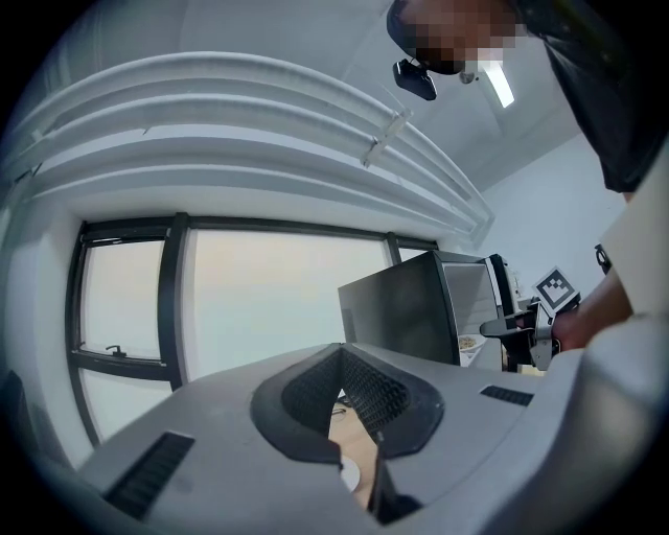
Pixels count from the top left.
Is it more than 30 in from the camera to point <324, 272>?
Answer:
yes
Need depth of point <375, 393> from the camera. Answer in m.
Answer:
Somewhere near 0.072 m.
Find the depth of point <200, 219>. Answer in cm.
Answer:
Close to 77.6 cm.
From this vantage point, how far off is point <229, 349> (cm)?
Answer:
Looks like 69.9 cm.
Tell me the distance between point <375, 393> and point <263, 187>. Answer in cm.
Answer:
Looks like 92.3 cm.
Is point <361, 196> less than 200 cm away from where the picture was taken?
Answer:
yes
